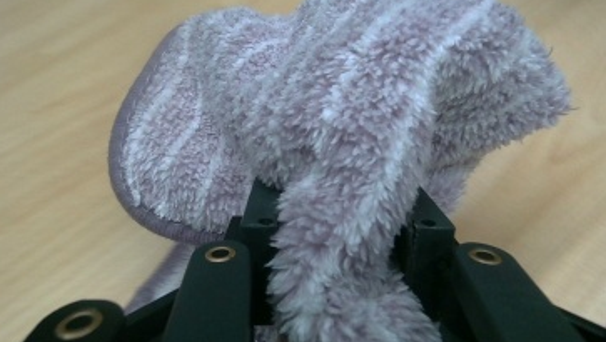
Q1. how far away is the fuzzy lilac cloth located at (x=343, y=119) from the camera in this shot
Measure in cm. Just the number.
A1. 7

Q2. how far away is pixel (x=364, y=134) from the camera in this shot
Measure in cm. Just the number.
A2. 7

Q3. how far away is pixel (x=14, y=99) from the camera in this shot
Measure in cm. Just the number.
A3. 23

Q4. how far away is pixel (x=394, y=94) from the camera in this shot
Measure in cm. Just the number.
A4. 7

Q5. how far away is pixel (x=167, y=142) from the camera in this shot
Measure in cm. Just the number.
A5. 11

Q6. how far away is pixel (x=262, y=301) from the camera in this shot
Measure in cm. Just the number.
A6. 7

